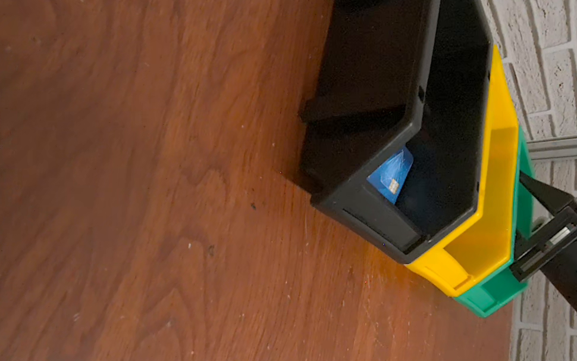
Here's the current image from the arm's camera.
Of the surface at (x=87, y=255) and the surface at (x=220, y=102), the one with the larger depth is the surface at (x=220, y=102).
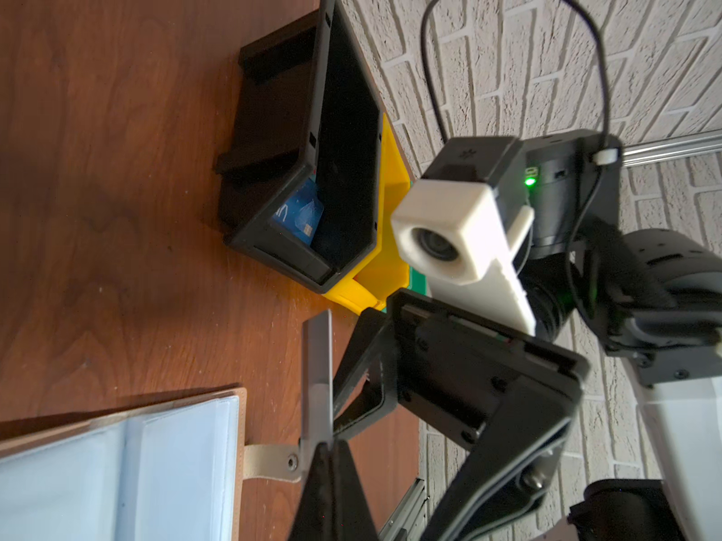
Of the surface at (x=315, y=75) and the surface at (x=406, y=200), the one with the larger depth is the surface at (x=315, y=75).
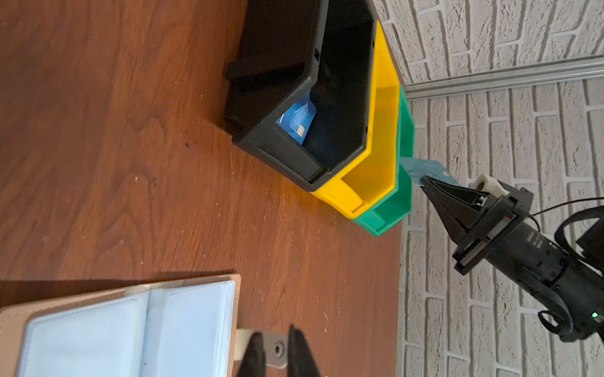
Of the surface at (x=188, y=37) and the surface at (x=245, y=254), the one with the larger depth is the surface at (x=245, y=254).
